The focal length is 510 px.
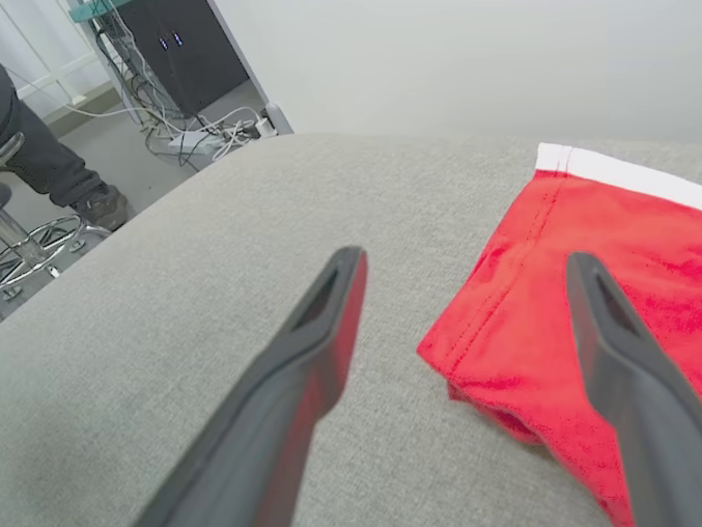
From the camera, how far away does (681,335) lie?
0.166 m

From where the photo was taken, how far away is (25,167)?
1578mm

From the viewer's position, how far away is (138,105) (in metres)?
2.344

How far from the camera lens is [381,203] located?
416mm

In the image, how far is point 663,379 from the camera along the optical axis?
0.067 meters

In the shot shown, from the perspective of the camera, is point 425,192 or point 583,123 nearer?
point 425,192

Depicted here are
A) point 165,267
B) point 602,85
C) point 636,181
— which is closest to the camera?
point 636,181

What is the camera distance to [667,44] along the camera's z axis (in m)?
0.517

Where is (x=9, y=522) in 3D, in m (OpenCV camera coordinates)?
(-0.190, 0.146, 0.334)

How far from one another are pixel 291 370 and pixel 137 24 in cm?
225.7

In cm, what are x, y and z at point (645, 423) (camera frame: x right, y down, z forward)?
(4.0, 2.2, 6.3)

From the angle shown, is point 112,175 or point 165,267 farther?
point 112,175

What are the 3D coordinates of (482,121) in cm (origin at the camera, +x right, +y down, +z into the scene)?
(21.3, -23.4, 80.1)

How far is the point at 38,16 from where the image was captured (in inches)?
110.75

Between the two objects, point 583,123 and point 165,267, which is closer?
point 165,267

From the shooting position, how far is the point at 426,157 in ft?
1.522

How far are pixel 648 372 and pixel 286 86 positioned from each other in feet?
3.740

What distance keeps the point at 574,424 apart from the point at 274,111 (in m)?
1.146

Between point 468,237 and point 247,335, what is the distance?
0.157 m

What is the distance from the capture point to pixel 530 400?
0.574 ft

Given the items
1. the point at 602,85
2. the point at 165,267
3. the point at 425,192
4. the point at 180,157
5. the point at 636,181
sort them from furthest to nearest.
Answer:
1. the point at 180,157
2. the point at 602,85
3. the point at 165,267
4. the point at 425,192
5. the point at 636,181

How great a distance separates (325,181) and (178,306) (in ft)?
0.553

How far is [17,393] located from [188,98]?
1959mm
